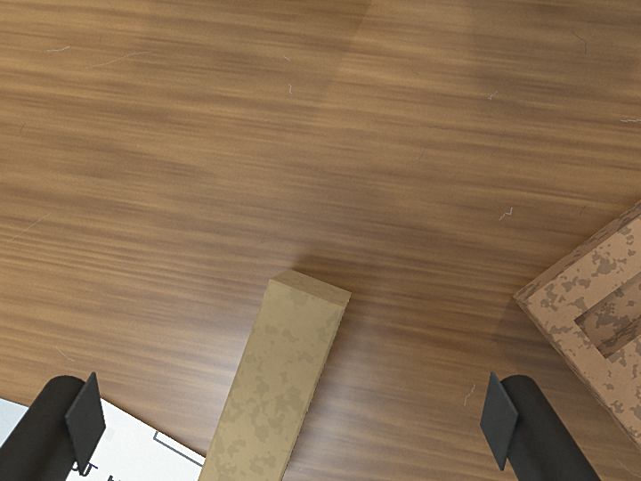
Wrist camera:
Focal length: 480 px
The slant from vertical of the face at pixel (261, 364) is 90 deg.
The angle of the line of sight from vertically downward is 7 deg.
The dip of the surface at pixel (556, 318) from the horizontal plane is 0 deg.
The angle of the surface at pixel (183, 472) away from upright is 90 deg.
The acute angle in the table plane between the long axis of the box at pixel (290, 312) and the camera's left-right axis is 70 deg.
